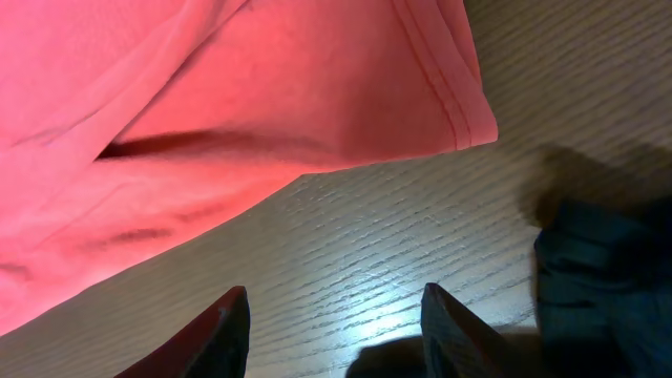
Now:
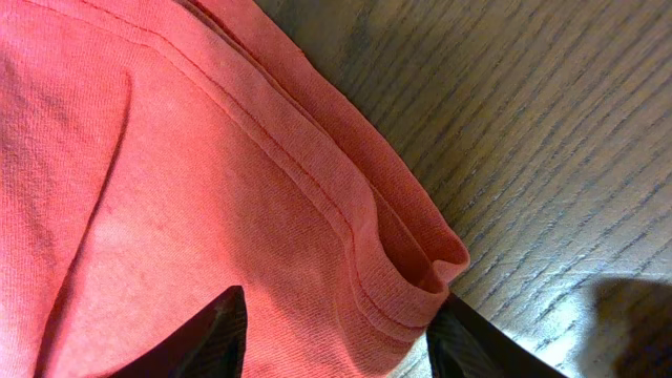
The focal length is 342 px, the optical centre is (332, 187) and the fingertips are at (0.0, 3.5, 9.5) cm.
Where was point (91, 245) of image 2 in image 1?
[222, 33]
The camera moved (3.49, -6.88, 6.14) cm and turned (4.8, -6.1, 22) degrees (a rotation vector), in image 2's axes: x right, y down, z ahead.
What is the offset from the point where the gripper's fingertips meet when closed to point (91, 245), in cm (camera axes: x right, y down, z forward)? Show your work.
Match in image 1: (222, 33)
Lens distortion: small
Without the rotation = (222, 33) rotated by (-4.8, 6.1, -22) degrees = (222, 112)
Shift in y = 112 - 245 = -133 px
Pixels from centre = 112 - 187 = -75 px
Depth = (focal length * move down - pixels from centre * move ahead) / shift = (342 * (-6.88) - (-75) * 6.14) / (-133) = (-2352.96 - (-460.5)) / (-133) = -1892.46 / (-133) = 14.2 cm
Right of the camera = (x - centre x) * depth / focal length = (91 - 332) * 14.2 / 342 = -10.0 cm
Down from the camera = (y - centre y) * depth / focal length = (245 - 187) * 14.2 / 342 = 2.4 cm
Offset = (right, down, depth) - fingertips = (-10.0, 2.4, 14.2) - (0.0, 3.5, 9.5) = (-10.0, -1.1, 4.7) cm
Between the fingers? no
